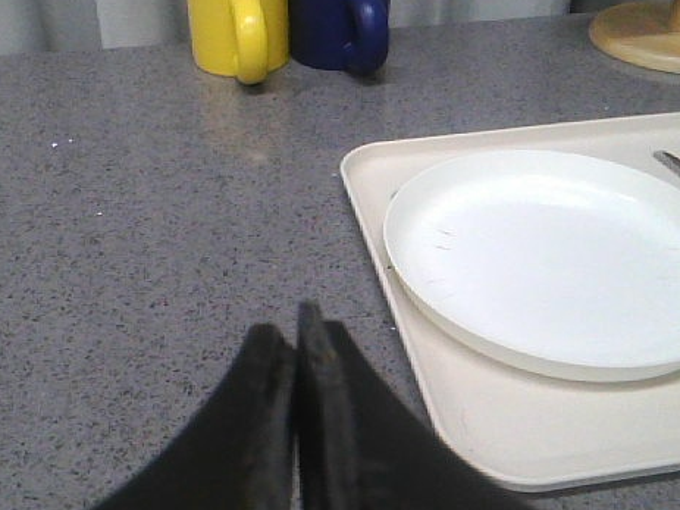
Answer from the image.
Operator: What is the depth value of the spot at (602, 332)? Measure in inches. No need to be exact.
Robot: 14 in.
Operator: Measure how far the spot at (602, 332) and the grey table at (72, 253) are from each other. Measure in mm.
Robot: 291 mm.
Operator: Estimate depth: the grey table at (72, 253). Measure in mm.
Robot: 415 mm.
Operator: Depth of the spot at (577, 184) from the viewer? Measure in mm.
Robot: 463 mm.
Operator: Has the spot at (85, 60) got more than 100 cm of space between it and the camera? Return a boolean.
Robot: False
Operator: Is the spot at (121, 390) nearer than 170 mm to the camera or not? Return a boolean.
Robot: False
